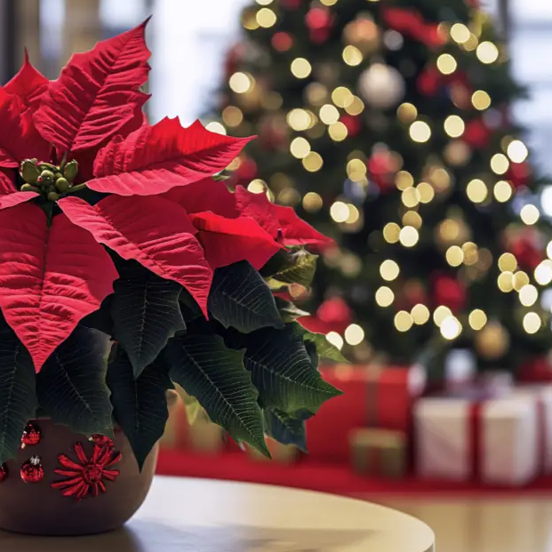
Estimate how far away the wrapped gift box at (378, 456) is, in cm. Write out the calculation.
Opposite edges: (350, 452), (407, 452)
Actual size ≈ 19.1 cm
Apparent size = 407 − 350 = 57 px
Focal length ≈ 1200 px
Distance from the camera = focal length × actual size / apparent size = 1200 × 19.1 / 57 = 402.1 cm
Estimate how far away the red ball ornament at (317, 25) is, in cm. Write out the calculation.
Opposite edges: (318, 6), (318, 43)
Actual size ≈ 14.1 cm
Apparent size = 43 − 6 = 37 px
Distance from the camera = focal length × actual size / apparent size = 1200 × 14.1 / 37 = 457.3 cm
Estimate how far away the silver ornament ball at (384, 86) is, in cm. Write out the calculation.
Opposite edges: (381, 63), (381, 109)
Actual size ≈ 17.1 cm
Apparent size = 109 − 63 = 46 px
Distance from the camera = focal length × actual size / apparent size = 1200 × 17.1 / 46 = 446.1 cm
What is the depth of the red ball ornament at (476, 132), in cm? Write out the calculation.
Opposite edges: (476, 118), (476, 147)
Actual size ≈ 11.0 cm
Apparent size = 147 − 118 = 29 px
Distance from the camera = focal length × actual size / apparent size = 1200 × 11.0 / 29 = 455.2 cm
